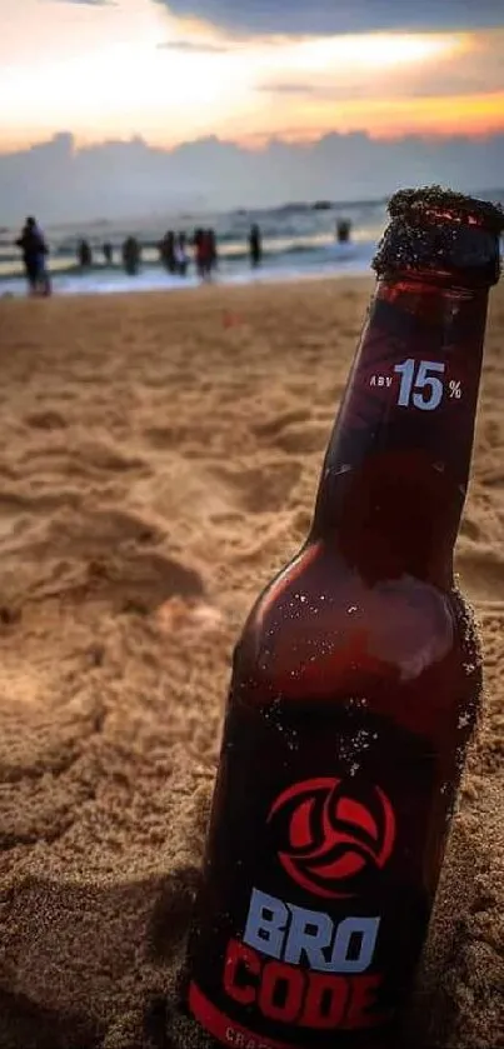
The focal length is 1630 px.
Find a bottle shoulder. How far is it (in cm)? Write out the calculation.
Location: (355, 629)
Edge pixels: (248, 624), (475, 634)
Size in pixels = sqrt((475 - 248)^2 + (634 - 624)^2) = 227 px
Physical size ≈ 5.8 cm
Distance = focal length * physical size / size in pixels = 1630 * 5.8 / 227 = 41.6 cm
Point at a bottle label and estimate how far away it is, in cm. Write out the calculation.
Location: (414, 386)
Edge pixels: (354, 464), (457, 301)
Size in pixels = sqrt((457 - 354)^2 + (464 - 301)^2) = 193 px
Physical size ≈ 4.8 cm
Distance = focal length * physical size / size in pixels = 1630 * 4.8 / 193 = 40.5 cm
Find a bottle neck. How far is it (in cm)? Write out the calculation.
Location: (405, 431)
Edge pixels: (375, 579), (433, 281)
Size in pixels = sqrt((433 - 375)^2 + (579 - 281)^2) = 304 px
Physical size ≈ 7.7 cm
Distance = focal length * physical size / size in pixels = 1630 * 7.7 / 304 = 41.3 cm
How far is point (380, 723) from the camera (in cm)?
40.2
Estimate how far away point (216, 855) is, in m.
0.420
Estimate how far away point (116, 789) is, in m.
0.538
